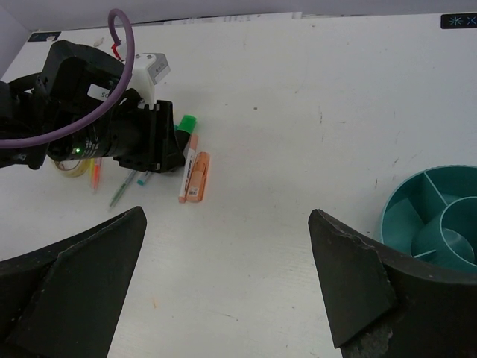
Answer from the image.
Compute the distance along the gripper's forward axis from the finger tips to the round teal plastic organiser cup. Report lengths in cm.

roughly 10 cm

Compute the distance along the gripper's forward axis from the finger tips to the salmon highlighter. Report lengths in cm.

roughly 21 cm

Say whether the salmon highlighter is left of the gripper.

yes

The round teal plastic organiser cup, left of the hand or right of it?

right

